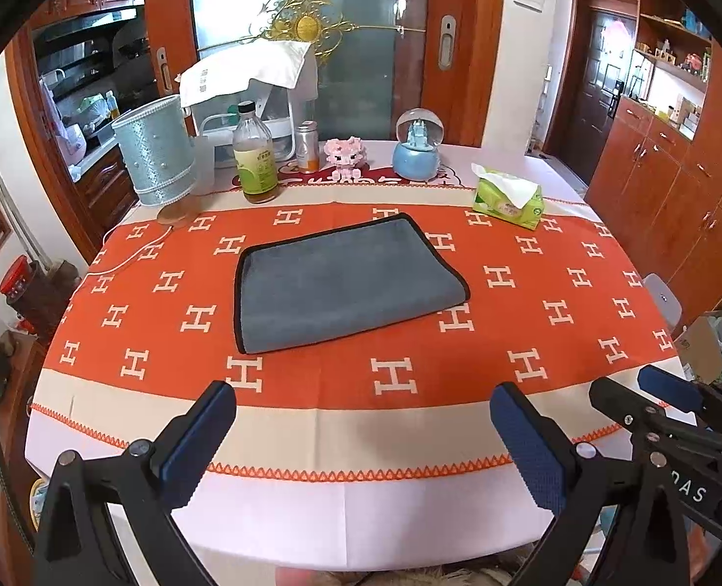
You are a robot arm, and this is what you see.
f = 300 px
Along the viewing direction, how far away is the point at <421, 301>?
I'd estimate 0.376 meters.
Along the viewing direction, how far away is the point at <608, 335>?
I'd estimate 0.361 meters.
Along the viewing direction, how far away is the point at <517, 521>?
I'd estimate 0.218 meters.
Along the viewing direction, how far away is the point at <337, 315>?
I'd estimate 0.359 meters.
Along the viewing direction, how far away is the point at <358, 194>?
I'd estimate 0.568 meters.
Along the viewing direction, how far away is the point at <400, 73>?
I'd estimate 0.659 meters.
